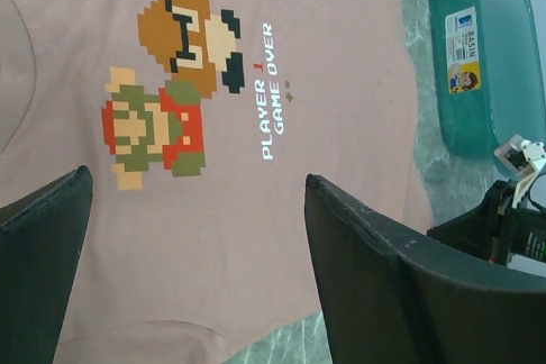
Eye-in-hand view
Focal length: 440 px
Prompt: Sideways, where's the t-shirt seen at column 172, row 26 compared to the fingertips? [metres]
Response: 0.033 m to the left

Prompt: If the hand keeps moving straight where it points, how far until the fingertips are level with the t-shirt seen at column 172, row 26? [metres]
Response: ~0.231 m

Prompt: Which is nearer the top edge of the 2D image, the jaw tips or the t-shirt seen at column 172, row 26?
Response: the t-shirt seen at column 172, row 26

